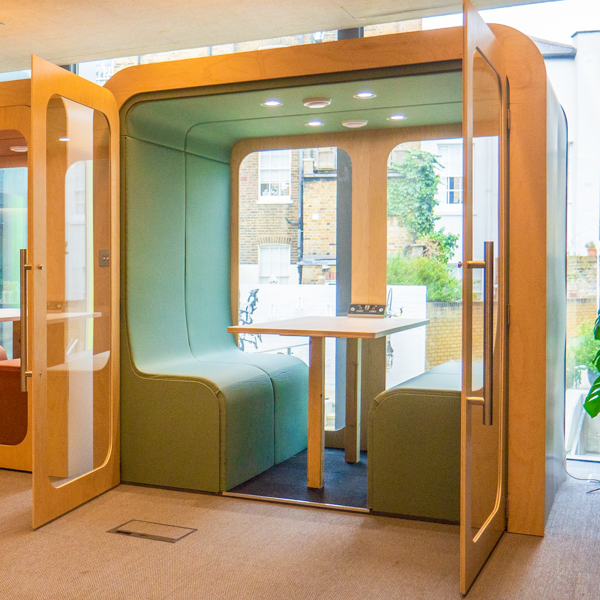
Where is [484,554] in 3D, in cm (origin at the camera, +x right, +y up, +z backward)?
(78, -108, -290)

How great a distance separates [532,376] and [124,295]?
2.27m

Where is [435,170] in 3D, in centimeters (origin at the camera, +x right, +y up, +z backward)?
(91, 87, -459)

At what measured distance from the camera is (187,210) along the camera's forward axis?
15.2 ft

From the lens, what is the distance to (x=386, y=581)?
2.73 metres

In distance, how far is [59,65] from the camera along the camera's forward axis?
5.43 metres

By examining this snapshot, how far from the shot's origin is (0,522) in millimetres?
3359

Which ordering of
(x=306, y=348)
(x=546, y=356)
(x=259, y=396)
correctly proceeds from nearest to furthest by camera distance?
(x=546, y=356), (x=259, y=396), (x=306, y=348)

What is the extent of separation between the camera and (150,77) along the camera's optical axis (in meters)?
3.83

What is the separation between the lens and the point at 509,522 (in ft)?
10.9

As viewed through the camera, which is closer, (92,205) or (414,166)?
(92,205)

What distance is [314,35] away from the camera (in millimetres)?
4605

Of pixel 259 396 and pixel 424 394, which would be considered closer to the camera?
pixel 424 394

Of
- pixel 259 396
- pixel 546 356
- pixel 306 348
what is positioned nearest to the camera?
pixel 546 356

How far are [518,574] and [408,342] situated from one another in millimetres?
2102

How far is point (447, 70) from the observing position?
3309mm

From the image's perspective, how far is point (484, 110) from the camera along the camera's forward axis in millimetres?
2809

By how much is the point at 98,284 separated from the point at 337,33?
231 cm

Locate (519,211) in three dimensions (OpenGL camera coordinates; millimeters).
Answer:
(1047, 420, -3266)

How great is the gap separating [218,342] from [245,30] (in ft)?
7.08

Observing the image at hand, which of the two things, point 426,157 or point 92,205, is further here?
point 426,157

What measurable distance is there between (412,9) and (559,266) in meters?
1.79

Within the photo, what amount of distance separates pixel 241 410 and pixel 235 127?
1.93m
